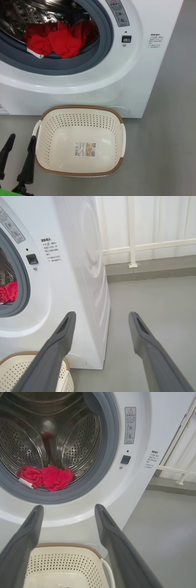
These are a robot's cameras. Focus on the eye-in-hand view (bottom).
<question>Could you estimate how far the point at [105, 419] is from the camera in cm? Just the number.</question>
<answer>31</answer>
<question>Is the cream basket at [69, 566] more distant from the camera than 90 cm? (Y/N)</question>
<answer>N</answer>
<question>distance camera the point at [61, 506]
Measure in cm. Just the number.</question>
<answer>40</answer>
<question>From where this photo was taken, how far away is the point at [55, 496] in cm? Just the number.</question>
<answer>38</answer>
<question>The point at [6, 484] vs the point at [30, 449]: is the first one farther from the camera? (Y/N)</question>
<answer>N</answer>
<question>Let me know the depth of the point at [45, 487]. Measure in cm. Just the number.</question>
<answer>42</answer>
